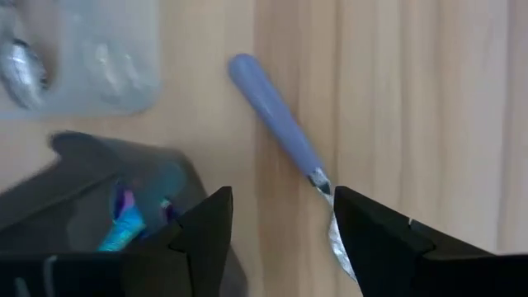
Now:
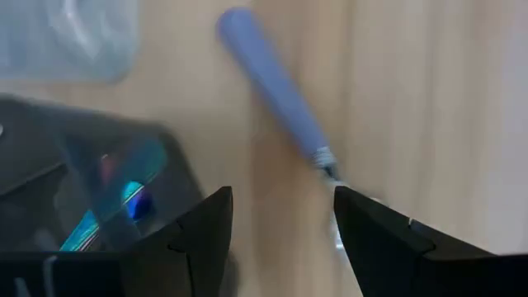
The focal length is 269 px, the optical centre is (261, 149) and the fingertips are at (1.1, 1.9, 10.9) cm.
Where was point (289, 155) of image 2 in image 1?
[289, 177]
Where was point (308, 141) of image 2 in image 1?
[305, 163]
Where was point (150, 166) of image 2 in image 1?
[169, 186]
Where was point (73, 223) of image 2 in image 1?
[100, 237]
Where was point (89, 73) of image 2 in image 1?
[116, 107]
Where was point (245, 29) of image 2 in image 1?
[250, 70]
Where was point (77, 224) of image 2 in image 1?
[104, 238]
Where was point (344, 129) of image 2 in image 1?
[335, 155]
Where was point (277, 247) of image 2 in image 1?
[280, 254]
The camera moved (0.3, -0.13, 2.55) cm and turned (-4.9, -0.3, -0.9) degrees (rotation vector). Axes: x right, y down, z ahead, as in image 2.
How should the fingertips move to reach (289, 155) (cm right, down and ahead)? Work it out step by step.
Match in image 1: (289, 177)
Lens distortion: small
With the camera's turn undone = (289, 177) rotated by (4.9, 0.3, 0.9) degrees = (290, 154)
Shift in x = 290 - 289 = 1 px, too small to triangulate
Estimated depth ≈ 15.4 cm
Right of the camera = (x - centre x) × depth / focal length = (289 - 261) × 15.4 / 269 = 1.6 cm
Down from the camera = (y - centre y) × depth / focal length = (155 - 149) × 15.4 / 269 = 0.3 cm
From the fingertips = (right, down, depth) - fingertips = (1.6, 0.3, 15.4) - (1.1, 1.9, 10.9) = (0.5, -1.6, 4.5) cm
If I closed now, would that point be between the fingertips? no
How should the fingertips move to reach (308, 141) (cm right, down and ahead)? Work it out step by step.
Match in image 1: (305, 163)
Lens distortion: small
With the camera's turn undone = (305, 163) rotated by (4.9, 0.3, 0.9) degrees = (306, 141)
Shift in x = 306 - 308 = -2 px, too small to triangulate
Estimated depth ≈ 14.9 cm
Right of the camera = (x - centre x) × depth / focal length = (308 - 261) × 14.9 / 269 = 2.6 cm
Down from the camera = (y - centre y) × depth / focal length = (141 - 149) × 14.9 / 269 = -0.4 cm
From the fingertips = (right, down, depth) - fingertips = (2.6, -0.4, 14.9) - (1.1, 1.9, 10.9) = (1.5, -2.3, 4.0) cm
If I closed now, would that point be between the fingertips? no
